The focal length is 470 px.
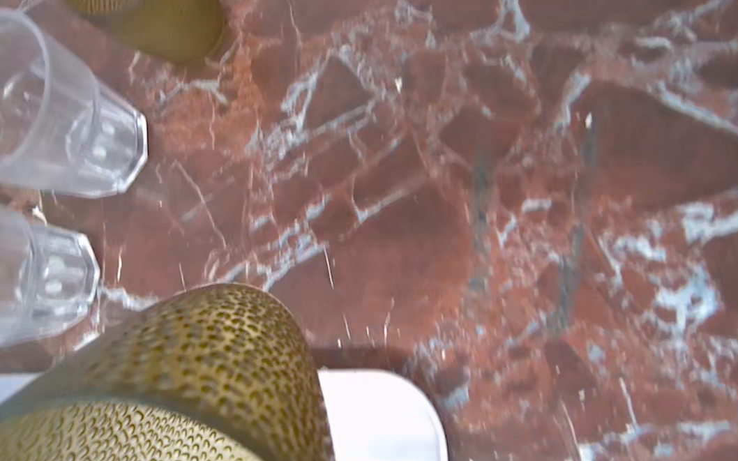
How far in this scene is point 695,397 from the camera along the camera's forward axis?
0.763 ft

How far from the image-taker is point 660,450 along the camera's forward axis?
232mm

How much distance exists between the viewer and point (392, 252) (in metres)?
0.267

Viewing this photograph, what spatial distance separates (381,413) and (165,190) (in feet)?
0.619

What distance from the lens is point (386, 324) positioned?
26.2 centimetres

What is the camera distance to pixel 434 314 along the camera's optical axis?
0.847 feet

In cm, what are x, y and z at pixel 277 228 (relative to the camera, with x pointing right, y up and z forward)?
(-5.7, 0.1, 28.2)

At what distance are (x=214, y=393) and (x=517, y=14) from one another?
0.859ft

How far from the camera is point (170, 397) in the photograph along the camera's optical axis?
71 millimetres

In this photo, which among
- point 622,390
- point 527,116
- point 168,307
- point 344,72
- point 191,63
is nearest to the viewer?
point 168,307

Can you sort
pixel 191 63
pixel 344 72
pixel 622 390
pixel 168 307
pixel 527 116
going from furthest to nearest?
1. pixel 191 63
2. pixel 344 72
3. pixel 527 116
4. pixel 622 390
5. pixel 168 307

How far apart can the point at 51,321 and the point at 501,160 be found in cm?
28.4

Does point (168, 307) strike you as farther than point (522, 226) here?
No

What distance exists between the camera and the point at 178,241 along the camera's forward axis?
0.295 m

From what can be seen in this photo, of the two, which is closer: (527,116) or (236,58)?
(527,116)

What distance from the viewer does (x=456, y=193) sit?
0.265m

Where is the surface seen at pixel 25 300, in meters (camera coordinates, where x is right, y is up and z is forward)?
(-0.193, -0.037, 0.247)

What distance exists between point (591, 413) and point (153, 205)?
278 mm

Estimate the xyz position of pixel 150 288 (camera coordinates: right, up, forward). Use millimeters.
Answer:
(-143, -35, 295)

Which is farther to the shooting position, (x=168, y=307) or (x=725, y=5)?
(x=725, y=5)

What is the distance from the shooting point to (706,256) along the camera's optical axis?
239 mm

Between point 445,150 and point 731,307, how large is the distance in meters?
0.151

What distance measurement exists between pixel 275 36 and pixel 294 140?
67 mm
